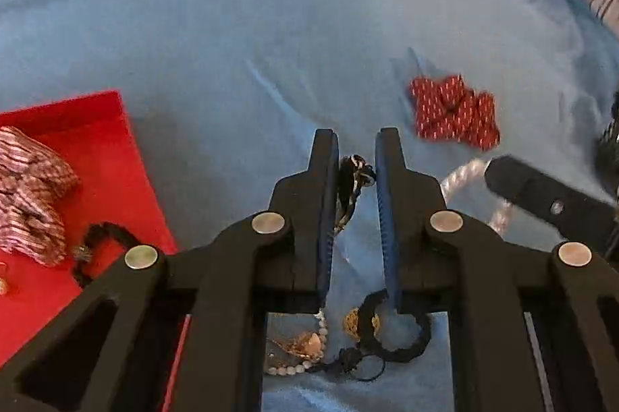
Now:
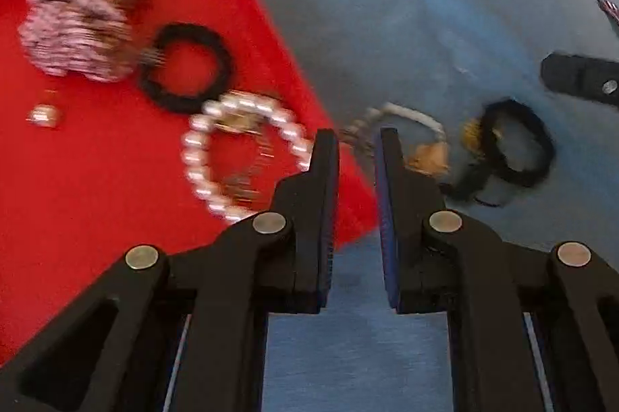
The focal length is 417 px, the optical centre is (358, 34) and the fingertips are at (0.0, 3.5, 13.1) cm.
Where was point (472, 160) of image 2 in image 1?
[349, 342]
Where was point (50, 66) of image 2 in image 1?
[0, 244]
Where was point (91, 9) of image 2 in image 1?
[29, 209]
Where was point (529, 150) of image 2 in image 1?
[408, 330]
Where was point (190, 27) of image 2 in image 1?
[109, 226]
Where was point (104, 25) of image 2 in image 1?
[40, 225]
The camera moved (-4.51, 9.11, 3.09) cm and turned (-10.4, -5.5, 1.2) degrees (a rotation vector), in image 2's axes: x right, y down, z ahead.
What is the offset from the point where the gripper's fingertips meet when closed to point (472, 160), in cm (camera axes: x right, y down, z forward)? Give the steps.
Match in image 1: (349, 342)
Lens distortion: too large to triangulate
Depth by eye ≈ 22.7 cm
Right of the camera ≈ 6.6 cm
Down from the camera ≈ 7.3 cm
Offset = (right, down, depth) − fingertips = (6.6, 7.3, 22.7) − (0.0, 3.5, 13.1) = (6.6, 3.8, 9.6) cm
Would closing now pinch that exact spot? no
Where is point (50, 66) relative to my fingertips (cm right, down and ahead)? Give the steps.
Match in image 1: (0, 244)
Lens distortion: too large to triangulate
Depth by eye ≈ 18.1 cm
Right of the camera ≈ -16.8 cm
Down from the camera ≈ 1.7 cm
Offset = (right, down, depth) − fingertips = (-16.8, 1.7, 18.1) − (0.0, 3.5, 13.1) = (-16.8, -1.8, 5.0) cm
Would closing now pinch that exact spot? no
